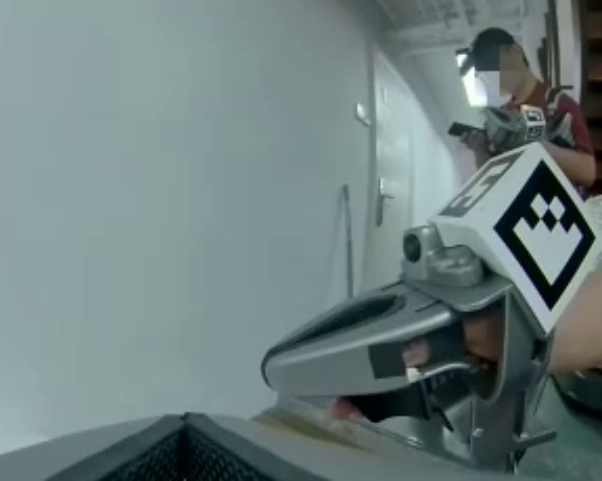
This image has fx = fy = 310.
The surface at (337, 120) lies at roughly 1.77 m from the camera.
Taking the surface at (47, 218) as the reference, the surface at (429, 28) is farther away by 1.78 m.
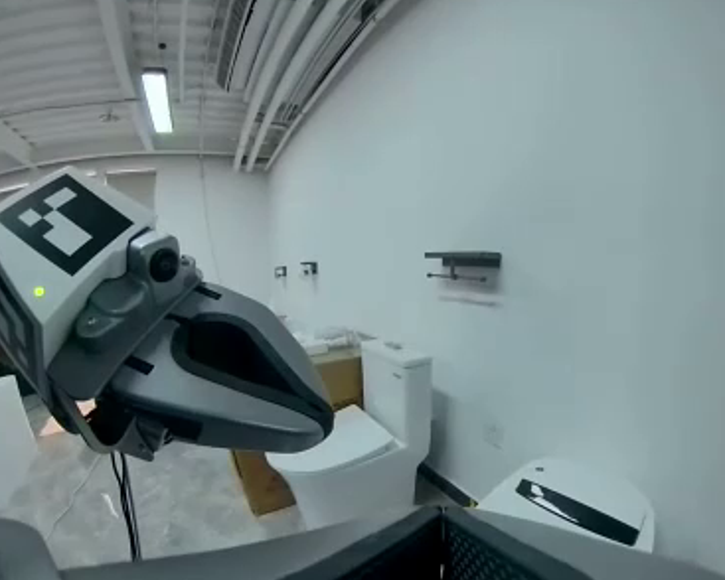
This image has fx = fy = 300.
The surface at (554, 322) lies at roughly 0.72 m from the camera.
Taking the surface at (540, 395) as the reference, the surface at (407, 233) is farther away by 0.64 m.
